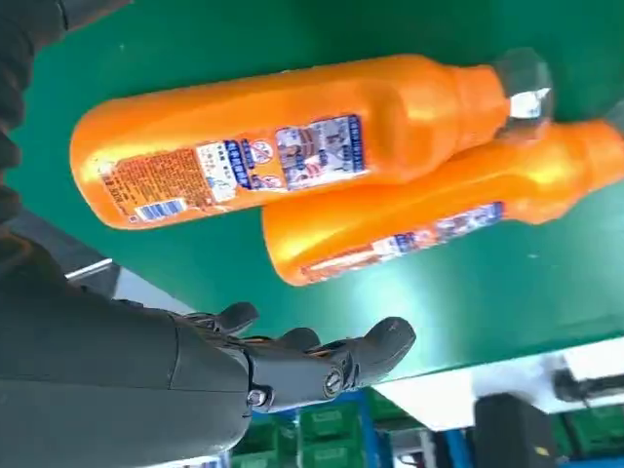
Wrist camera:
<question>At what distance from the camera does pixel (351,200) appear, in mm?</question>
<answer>It's 321 mm away.</answer>
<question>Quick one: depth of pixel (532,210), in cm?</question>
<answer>Close to 32.0 cm.</answer>
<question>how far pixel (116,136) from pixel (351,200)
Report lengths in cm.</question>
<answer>Close to 16.6 cm.</answer>
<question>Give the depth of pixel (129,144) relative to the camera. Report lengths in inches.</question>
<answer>That's 9.8 in.</answer>
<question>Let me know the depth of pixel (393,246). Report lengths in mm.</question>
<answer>Somewhere near 335 mm.</answer>
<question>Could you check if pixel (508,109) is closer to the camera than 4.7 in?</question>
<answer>no</answer>
